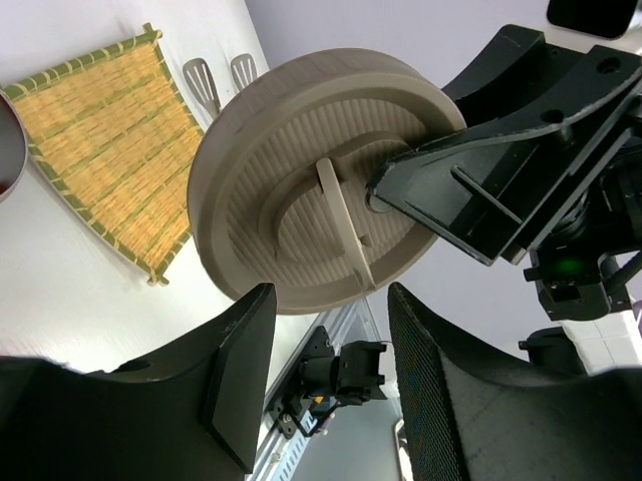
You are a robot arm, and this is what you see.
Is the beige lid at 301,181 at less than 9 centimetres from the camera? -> No.
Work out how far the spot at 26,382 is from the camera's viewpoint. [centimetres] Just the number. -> 3.5
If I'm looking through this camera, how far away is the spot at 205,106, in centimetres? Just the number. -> 53.2
